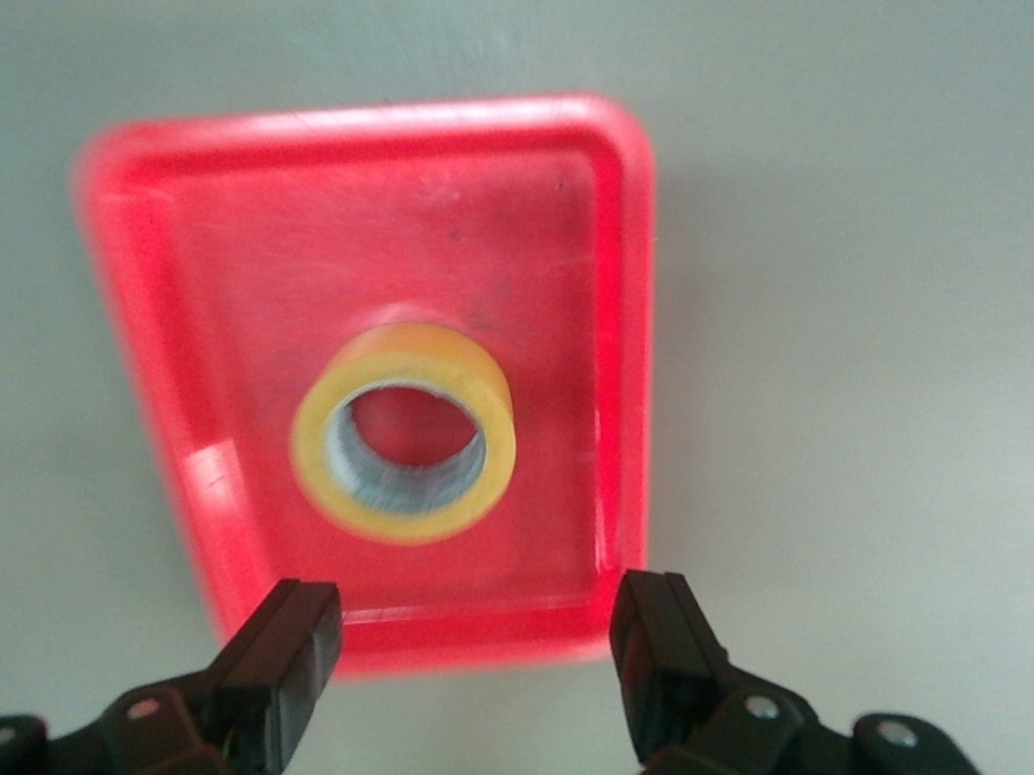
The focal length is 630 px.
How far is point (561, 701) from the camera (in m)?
0.463
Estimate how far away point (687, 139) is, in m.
0.312
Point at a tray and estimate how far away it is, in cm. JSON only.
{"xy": [613, 323], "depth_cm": 34.2}
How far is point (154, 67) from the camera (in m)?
0.288
